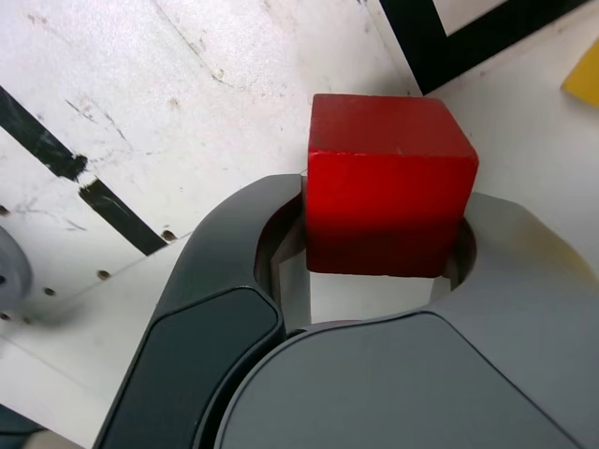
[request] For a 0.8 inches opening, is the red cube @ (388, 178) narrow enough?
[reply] No
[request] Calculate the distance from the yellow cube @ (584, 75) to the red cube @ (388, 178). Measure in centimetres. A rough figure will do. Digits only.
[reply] 13
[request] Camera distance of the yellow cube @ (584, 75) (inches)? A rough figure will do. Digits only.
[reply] 6
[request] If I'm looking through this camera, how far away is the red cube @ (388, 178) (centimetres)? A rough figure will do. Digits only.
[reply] 9
